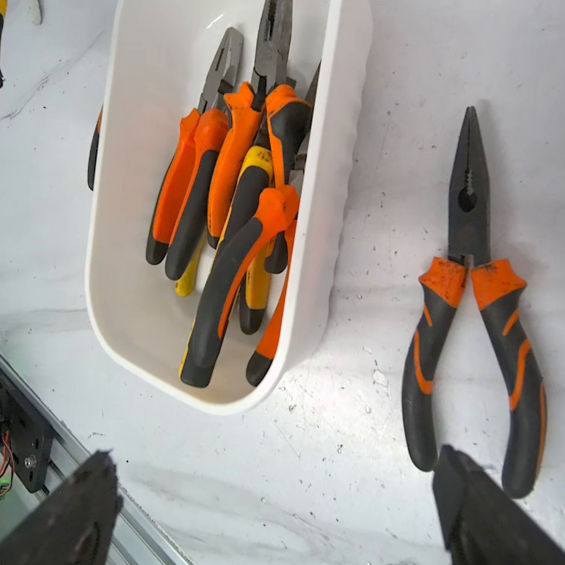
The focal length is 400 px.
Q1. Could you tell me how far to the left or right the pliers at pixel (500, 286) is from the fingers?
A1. Right by 9.4 centimeters

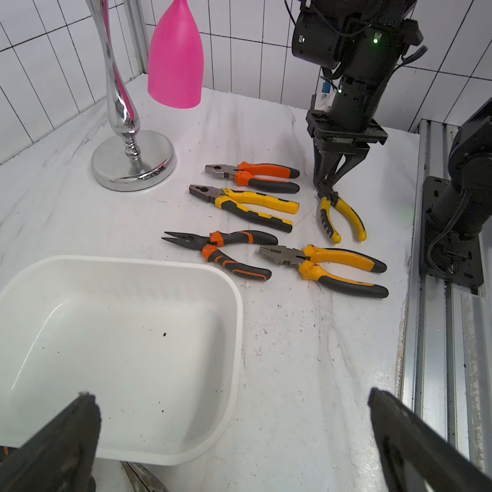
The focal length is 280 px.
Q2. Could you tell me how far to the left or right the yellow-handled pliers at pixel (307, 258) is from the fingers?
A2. Right by 10.5 centimeters

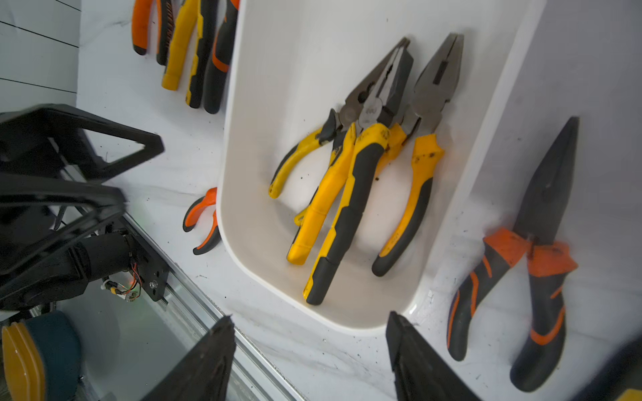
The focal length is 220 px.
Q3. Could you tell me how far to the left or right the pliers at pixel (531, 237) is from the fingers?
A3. Right by 13.5 centimeters

